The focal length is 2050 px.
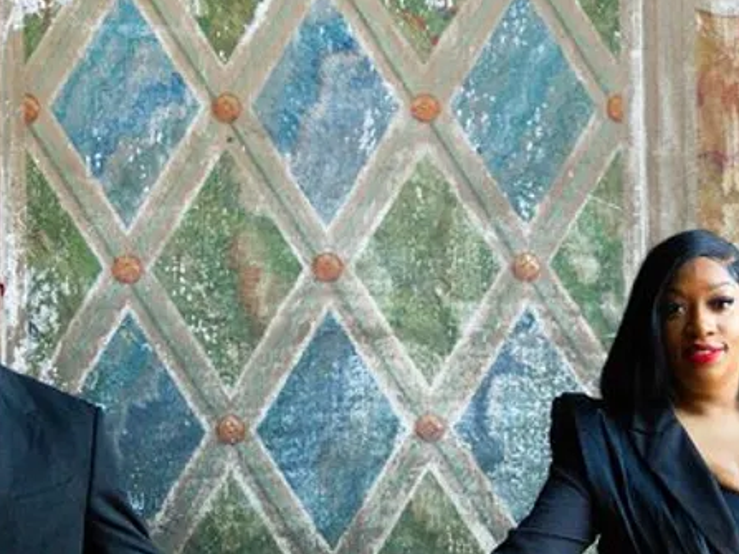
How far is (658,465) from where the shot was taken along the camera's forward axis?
11.7 ft

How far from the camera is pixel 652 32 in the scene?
506 cm

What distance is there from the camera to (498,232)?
16.5 ft

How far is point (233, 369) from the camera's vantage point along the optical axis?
16.3ft

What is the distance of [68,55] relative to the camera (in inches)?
193

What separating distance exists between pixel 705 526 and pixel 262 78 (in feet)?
6.37

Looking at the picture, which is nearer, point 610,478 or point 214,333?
point 610,478

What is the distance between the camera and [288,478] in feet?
16.3

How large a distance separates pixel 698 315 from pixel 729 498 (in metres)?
0.32

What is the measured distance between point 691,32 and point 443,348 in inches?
39.1

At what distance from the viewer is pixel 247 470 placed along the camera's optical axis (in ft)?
16.3

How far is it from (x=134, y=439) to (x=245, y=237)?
557 mm

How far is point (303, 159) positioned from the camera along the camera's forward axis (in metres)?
4.98

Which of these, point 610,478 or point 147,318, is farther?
point 147,318

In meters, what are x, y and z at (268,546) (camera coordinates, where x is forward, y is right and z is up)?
(4.96, -0.24, -0.65)

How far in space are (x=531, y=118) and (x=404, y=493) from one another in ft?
3.19

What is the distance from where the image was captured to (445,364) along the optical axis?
501 cm

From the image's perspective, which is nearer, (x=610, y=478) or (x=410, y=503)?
(x=610, y=478)

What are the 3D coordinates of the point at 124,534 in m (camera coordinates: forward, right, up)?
(3.49, -0.42, -0.44)

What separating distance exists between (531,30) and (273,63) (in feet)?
2.11

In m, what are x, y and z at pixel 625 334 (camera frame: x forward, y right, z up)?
(3.68, 0.46, -0.10)
